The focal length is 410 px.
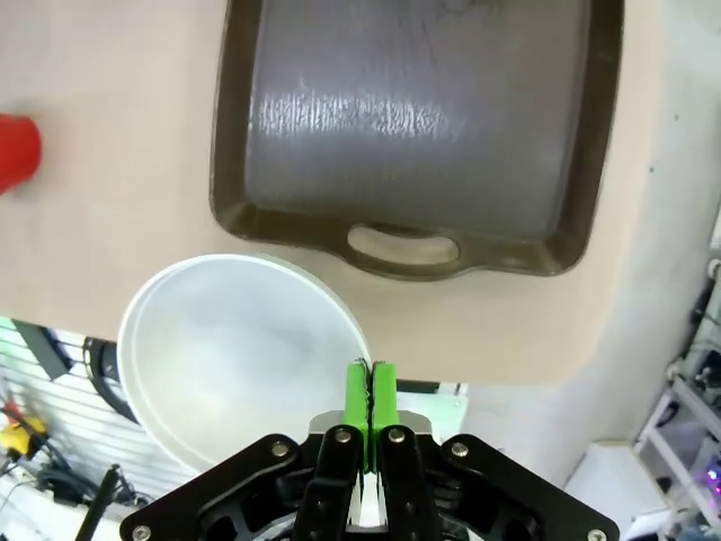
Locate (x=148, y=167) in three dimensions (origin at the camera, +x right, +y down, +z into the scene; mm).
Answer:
(-172, -90, 291)

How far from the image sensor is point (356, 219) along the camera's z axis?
0.309 meters

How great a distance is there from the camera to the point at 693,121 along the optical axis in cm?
106.6

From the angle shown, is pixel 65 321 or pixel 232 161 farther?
pixel 65 321

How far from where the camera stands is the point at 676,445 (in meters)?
1.623

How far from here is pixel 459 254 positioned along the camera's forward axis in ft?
0.997

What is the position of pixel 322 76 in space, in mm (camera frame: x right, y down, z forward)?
(-27, -144, 266)

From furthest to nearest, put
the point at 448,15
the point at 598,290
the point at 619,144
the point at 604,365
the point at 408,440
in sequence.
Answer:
the point at 604,365 > the point at 598,290 > the point at 619,144 > the point at 448,15 > the point at 408,440

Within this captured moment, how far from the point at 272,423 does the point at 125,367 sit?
75mm

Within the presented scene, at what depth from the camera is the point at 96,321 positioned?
0.342 m

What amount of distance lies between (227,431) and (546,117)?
305 millimetres

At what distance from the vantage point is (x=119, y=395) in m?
0.544

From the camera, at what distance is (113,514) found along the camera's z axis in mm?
644

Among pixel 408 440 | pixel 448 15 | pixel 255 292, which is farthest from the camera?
pixel 448 15

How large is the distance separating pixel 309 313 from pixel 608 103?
0.271m

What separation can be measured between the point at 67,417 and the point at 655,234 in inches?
70.50

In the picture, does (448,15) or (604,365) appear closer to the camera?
(448,15)

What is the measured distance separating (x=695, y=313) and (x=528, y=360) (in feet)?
5.364

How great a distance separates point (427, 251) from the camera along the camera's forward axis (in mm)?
308

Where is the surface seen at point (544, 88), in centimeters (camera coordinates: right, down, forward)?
(14.1, -14.6, 26.9)

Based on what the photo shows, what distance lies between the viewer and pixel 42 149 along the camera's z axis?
278mm

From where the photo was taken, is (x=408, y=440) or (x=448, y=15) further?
(x=448, y=15)

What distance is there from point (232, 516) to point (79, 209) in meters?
0.331
